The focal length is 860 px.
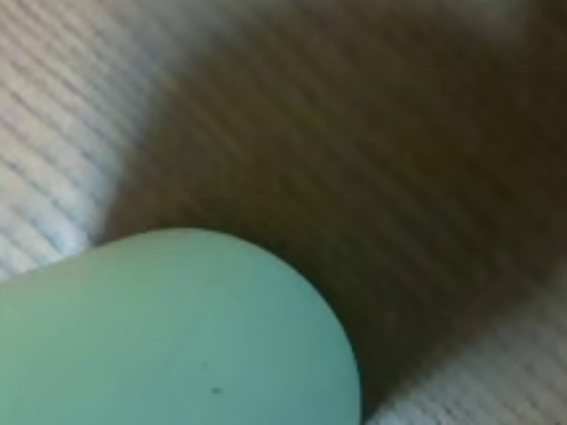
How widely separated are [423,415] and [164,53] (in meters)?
0.08

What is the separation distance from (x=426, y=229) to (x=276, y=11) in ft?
0.14

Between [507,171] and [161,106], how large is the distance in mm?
59

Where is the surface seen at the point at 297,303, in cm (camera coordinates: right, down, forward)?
(0.3, 1.5, 13.6)

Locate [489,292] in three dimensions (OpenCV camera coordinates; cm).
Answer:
(3.5, 1.4, 14.1)

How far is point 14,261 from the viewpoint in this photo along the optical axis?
0.16 metres

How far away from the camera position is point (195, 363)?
9.6 centimetres

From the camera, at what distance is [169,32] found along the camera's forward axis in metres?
0.14

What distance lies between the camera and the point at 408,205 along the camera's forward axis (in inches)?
5.56

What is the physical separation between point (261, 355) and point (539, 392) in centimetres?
6.0

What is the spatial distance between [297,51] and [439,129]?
2.6cm

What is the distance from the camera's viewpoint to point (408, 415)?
0.494ft

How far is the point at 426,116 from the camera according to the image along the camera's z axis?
0.449 ft

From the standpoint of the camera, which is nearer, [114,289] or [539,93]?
[114,289]

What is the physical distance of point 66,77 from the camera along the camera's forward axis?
0.15m

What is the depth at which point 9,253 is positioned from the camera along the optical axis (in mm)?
163

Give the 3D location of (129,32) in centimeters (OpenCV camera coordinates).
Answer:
(-2.5, -2.9, 14.7)

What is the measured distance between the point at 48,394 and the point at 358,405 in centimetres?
7.8

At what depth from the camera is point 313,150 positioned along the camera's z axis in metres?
0.14
